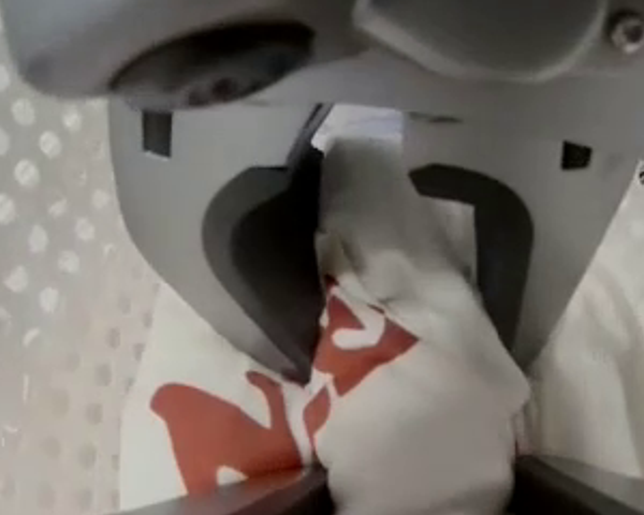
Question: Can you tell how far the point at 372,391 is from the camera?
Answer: I'd estimate 7.8 centimetres.

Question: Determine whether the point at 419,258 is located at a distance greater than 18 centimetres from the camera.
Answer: no

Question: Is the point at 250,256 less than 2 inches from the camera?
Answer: no

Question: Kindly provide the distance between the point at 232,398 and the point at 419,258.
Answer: It comes to 6.6 centimetres.

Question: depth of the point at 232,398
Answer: It's roughly 8.7 centimetres from the lens.

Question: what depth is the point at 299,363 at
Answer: The depth is 9.0 centimetres.

